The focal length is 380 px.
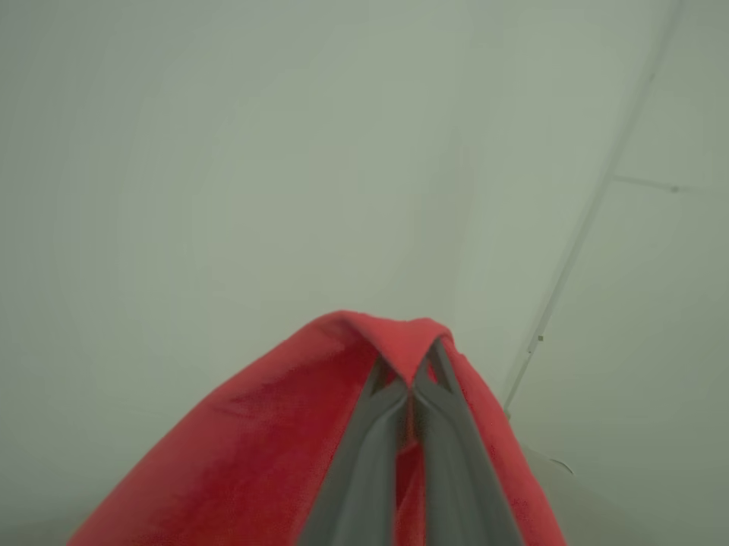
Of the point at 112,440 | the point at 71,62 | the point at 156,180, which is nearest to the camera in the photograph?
the point at 71,62

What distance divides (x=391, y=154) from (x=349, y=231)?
0.12 m

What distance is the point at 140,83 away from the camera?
338mm

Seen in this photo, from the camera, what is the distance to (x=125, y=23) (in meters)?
0.31

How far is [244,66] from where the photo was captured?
1.234 feet

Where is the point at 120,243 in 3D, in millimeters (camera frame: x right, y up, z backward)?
(-236, 28, -384)

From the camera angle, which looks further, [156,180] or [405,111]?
[405,111]

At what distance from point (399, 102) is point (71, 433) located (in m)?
0.54

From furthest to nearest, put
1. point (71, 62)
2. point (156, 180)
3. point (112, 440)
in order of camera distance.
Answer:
1. point (112, 440)
2. point (156, 180)
3. point (71, 62)

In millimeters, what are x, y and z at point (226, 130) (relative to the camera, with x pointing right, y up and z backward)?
(-139, 142, -393)

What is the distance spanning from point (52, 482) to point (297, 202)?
1.334 ft

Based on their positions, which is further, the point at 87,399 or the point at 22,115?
the point at 87,399

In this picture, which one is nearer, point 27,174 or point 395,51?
point 27,174

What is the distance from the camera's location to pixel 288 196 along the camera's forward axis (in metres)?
0.46

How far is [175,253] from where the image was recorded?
16.38 inches

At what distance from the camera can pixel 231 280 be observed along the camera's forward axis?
46.4 centimetres

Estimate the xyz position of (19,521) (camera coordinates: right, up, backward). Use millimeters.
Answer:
(-286, -206, -320)

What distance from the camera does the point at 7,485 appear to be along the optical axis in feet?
1.31

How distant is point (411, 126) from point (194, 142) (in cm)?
27.6

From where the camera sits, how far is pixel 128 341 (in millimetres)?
426

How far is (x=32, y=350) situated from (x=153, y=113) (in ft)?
0.82

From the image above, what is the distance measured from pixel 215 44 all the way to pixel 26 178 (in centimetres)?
19.3

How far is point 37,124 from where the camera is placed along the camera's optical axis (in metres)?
0.31
